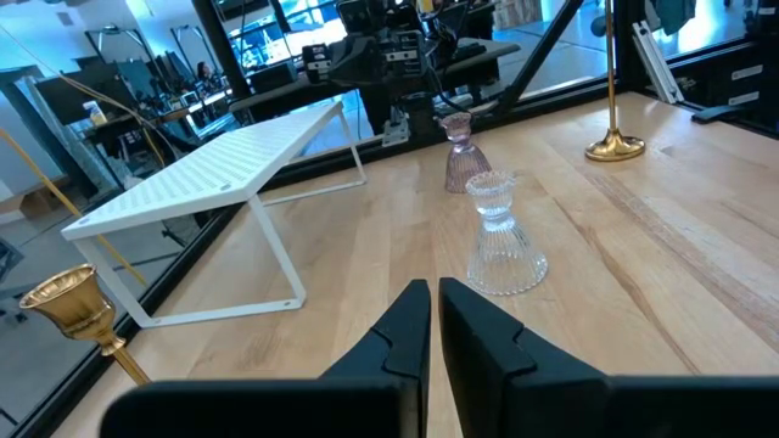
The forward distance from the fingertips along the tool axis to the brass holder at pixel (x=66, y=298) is 6.4 centimeters.
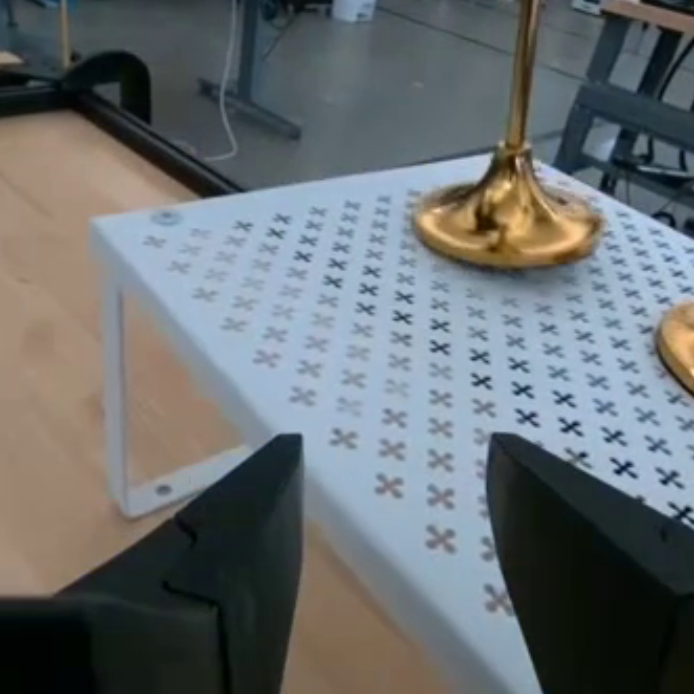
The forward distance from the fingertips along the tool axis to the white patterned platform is 7.9 centimeters.
